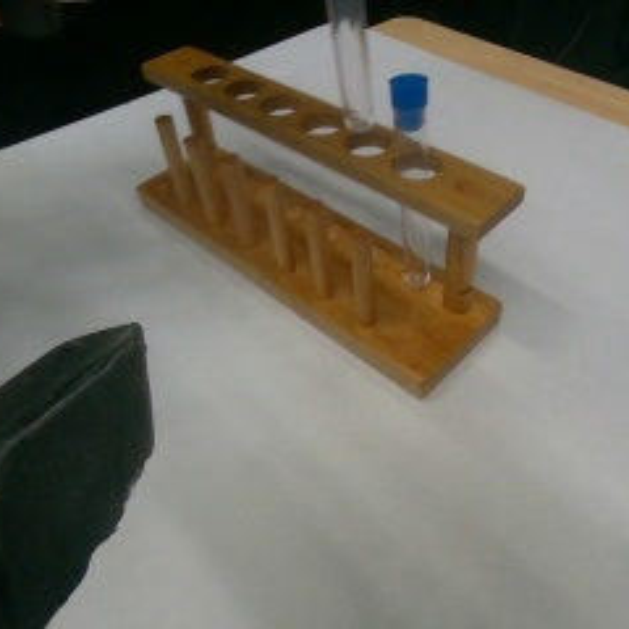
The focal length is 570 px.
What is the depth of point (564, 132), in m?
0.43
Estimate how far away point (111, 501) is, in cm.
7.4
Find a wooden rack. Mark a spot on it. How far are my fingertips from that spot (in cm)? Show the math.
Where the fingertips would meet: pixel (414, 347), depth ~ 11.2 cm
Wooden rack: pixel (326, 266), depth ~ 28.3 cm
Forward = object depth - fingertip depth = 28.3 - 11.2 = 17.1 cm
Right of the fingertips ~ -3.0 cm
Down from the fingertips ~ -3.0 cm
Distance = sqrt(forward**2 + right**2 + down**2) = sqrt(17.1**2 + (-3.0)**2 + (-3.0)**2) = 17.6 cm
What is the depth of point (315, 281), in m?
0.29
